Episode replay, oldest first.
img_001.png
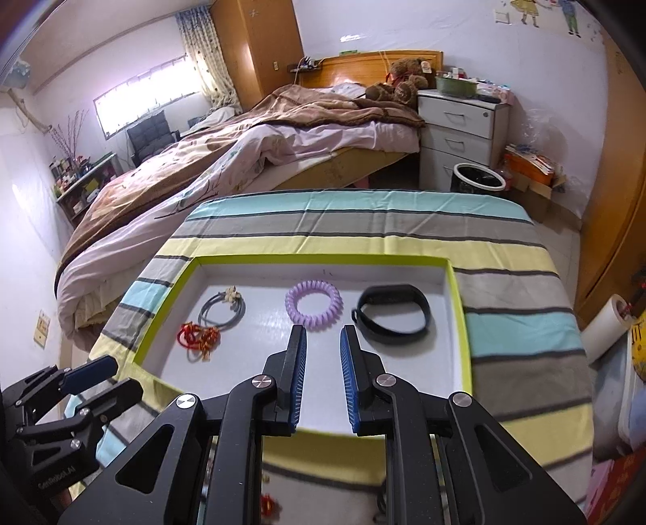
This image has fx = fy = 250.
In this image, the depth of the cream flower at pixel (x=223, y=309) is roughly 246mm.
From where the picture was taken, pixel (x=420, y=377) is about 167mm away.
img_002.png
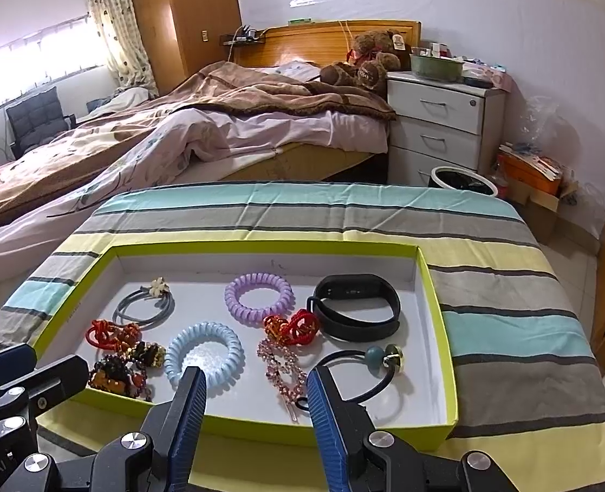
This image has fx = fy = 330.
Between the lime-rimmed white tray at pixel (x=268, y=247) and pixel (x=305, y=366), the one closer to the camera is pixel (x=305, y=366).
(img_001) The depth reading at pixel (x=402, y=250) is 265mm.
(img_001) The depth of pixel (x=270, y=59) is 1637mm.
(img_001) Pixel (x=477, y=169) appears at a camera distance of 894mm.
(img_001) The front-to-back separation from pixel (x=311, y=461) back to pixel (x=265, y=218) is 222mm.
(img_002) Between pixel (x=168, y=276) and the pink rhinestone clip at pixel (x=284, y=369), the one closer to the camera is the pink rhinestone clip at pixel (x=284, y=369).
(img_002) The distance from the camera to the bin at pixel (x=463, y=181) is 1080mm.
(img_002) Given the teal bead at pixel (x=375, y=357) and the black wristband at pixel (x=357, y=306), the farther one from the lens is the black wristband.
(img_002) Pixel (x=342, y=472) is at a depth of 66mm.
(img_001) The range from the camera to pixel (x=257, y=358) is 202mm.
